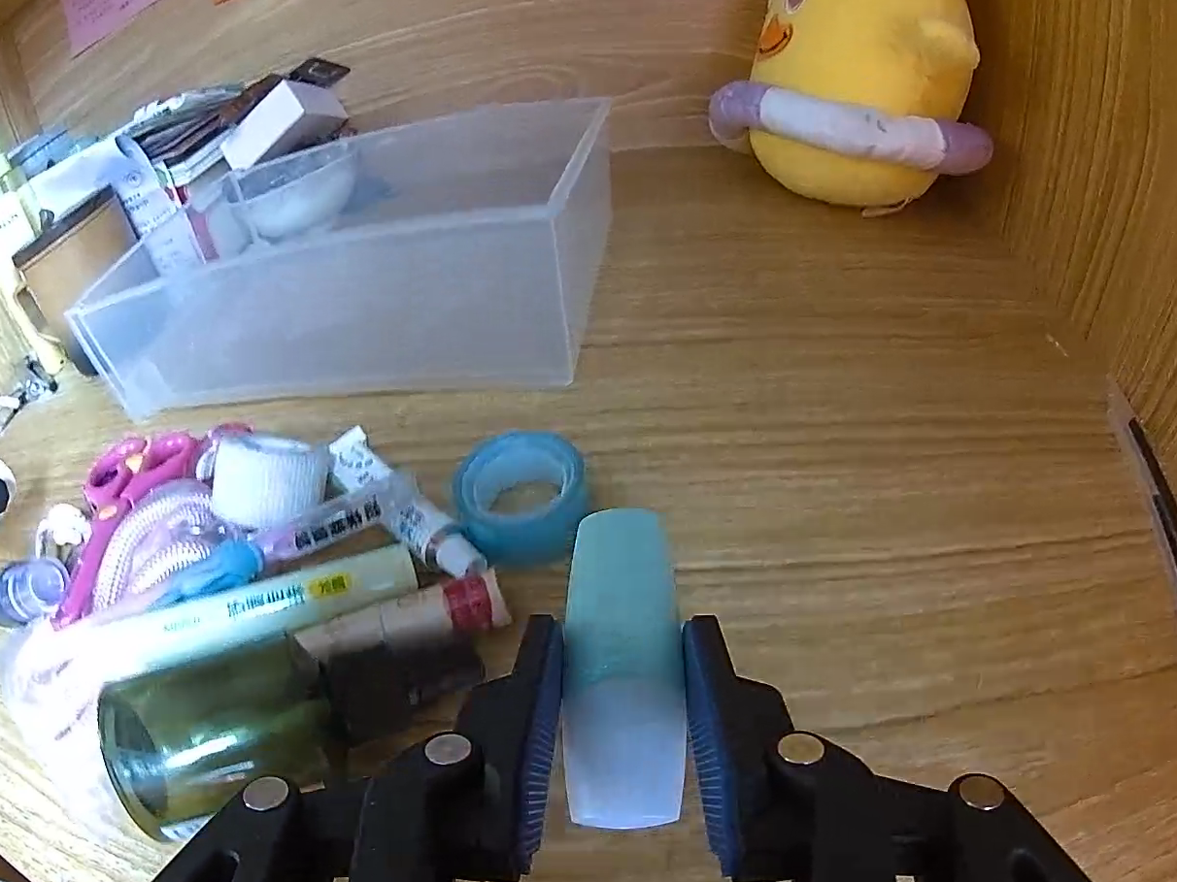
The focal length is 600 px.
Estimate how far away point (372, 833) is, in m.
0.06
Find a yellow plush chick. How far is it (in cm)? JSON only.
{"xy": [867, 13], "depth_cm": 19.9}
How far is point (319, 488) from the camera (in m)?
0.18
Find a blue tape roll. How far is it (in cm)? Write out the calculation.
Location: (527, 539)
Edge pixels: (453, 499), (588, 499)
Size in the image = 588 - 453 = 135 px
True size: about 3.9 cm
Depth = focal length * true size / size in the image = 600 * 3.9 / 135 = 17.3 cm
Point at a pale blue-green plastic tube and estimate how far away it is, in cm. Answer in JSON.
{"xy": [624, 683], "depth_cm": 10.1}
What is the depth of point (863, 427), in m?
0.19
